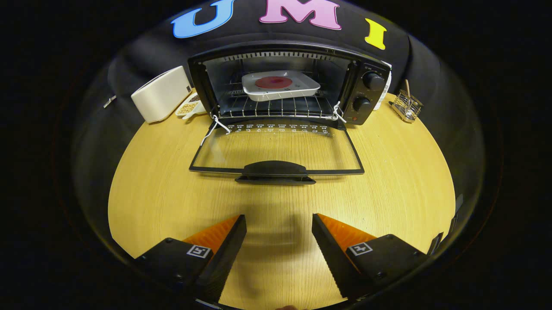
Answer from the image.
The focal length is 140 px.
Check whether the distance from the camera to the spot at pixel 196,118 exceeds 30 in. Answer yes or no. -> No
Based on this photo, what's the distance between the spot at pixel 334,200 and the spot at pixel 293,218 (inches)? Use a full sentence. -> A string stretched from the spot at pixel 334,200 to the spot at pixel 293,218 would measure 2.9 in.
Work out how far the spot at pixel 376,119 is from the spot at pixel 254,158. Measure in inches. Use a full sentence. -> Measured point to point, the spot at pixel 376,119 and the spot at pixel 254,158 are 14.4 in apart.
